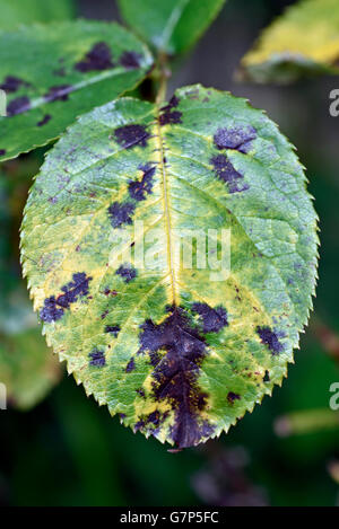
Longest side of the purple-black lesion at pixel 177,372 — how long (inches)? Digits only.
0.9

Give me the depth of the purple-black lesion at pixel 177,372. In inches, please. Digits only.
5.2

